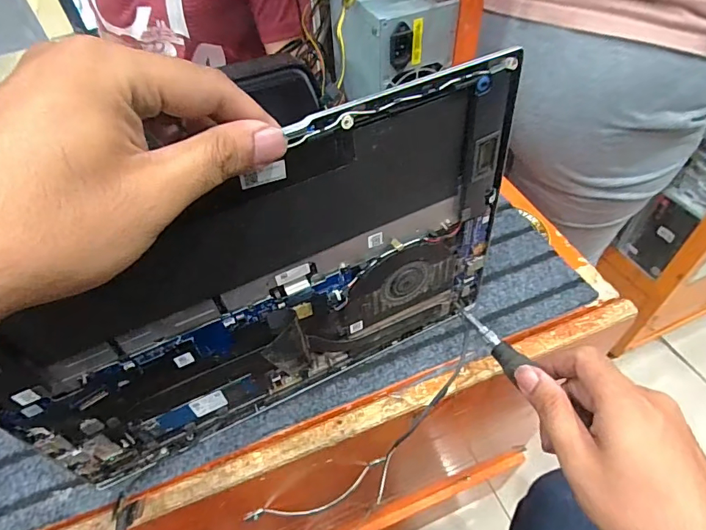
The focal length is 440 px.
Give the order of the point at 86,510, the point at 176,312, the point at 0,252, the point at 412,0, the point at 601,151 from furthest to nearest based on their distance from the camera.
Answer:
the point at 601,151
the point at 412,0
the point at 86,510
the point at 176,312
the point at 0,252

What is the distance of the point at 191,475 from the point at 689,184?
90.6cm

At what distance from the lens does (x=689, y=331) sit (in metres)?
1.23

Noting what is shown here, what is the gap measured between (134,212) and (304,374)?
0.732 ft

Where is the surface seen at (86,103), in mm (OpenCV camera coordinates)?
(-81, -49, 131)

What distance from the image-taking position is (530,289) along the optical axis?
40.2 cm

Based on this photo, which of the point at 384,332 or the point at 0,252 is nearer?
the point at 0,252

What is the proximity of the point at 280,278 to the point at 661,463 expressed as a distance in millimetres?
224

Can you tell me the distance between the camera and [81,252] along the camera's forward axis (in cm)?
13.5

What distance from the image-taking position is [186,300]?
9.43 inches

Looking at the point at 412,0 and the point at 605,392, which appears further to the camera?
the point at 412,0

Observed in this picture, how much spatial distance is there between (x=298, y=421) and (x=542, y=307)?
0.744 ft

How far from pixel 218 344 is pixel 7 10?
447 millimetres

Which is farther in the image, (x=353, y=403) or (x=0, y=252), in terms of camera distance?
(x=353, y=403)

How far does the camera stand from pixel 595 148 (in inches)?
20.37

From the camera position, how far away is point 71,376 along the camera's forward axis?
23.4 cm

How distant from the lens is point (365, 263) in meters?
0.28

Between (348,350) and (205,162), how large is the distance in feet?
0.69

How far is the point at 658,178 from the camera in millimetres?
584

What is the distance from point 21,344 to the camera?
0.670 ft

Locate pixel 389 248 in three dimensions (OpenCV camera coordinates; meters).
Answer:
(0.023, -0.010, 0.284)

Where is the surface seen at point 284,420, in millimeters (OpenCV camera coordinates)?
(-54, 119, 338)

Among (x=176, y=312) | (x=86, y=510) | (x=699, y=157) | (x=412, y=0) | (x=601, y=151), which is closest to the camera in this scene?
(x=176, y=312)
